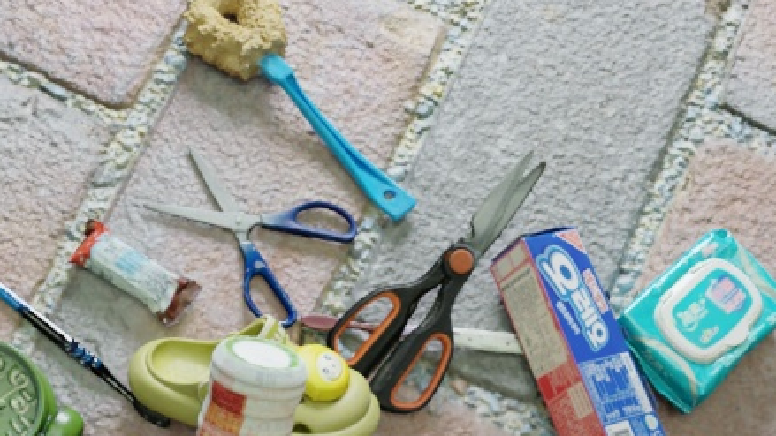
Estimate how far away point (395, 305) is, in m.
1.228
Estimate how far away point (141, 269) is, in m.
1.233
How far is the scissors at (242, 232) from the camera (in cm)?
127.2
